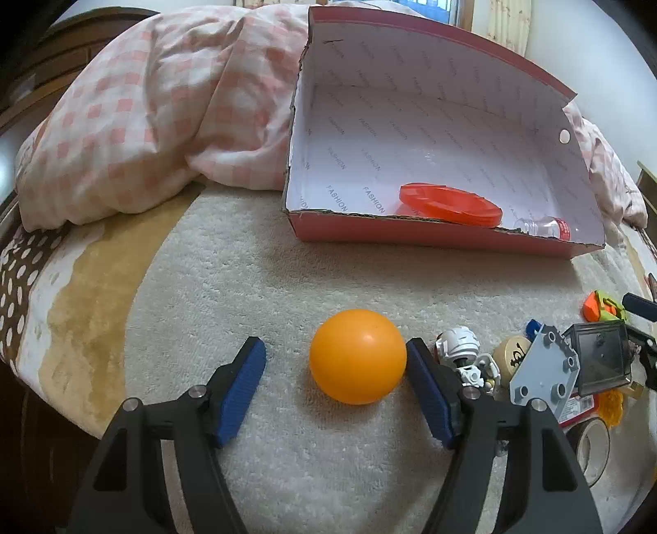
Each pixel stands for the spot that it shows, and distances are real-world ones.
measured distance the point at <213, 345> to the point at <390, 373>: 8.8 cm
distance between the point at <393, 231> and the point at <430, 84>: 17.7 cm
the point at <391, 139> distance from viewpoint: 18.8 cm
